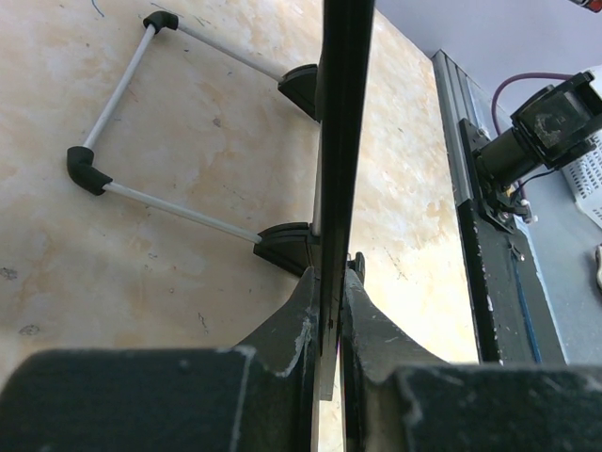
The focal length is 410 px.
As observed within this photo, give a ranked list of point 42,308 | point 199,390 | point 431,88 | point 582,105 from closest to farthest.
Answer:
1. point 199,390
2. point 42,308
3. point 582,105
4. point 431,88

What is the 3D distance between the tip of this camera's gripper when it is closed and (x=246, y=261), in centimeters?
9.5

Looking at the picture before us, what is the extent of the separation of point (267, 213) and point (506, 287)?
0.283 metres

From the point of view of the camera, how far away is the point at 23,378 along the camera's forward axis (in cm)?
3.5

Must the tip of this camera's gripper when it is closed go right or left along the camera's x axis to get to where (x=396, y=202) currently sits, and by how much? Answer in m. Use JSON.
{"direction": "right", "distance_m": 0.077}

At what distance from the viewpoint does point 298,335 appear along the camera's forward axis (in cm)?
8.9

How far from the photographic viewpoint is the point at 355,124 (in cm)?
6.7

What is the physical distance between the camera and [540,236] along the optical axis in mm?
553

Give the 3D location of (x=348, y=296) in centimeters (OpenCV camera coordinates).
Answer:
(1.4, 2.0, 11.6)

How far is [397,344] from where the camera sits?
0.276 ft

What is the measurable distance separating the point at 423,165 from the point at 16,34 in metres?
0.363

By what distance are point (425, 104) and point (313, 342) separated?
0.518 meters

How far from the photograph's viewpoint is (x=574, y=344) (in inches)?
17.39

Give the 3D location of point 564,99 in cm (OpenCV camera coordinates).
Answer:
(29.2, -14.0, 42.6)

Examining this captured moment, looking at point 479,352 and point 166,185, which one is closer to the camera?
point 166,185

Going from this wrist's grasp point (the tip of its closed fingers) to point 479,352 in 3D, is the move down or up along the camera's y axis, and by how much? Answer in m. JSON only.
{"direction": "down", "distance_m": 0.088}

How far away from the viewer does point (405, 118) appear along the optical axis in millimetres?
480

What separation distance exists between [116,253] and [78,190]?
0.035 meters

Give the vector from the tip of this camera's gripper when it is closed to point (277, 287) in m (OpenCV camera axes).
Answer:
(-0.024, 0.016, 0.089)

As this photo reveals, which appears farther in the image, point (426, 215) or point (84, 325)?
point (426, 215)

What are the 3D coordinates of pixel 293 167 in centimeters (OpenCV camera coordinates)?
(-0.5, -4.4, 30.3)

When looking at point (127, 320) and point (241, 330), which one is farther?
point (241, 330)

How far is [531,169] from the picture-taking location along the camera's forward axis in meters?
0.478

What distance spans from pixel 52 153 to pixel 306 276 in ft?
0.465

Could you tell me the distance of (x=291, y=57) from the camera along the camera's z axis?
38.3 centimetres

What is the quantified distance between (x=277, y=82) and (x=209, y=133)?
0.360 ft

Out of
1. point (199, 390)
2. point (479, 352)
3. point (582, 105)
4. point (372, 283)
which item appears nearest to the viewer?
point (199, 390)
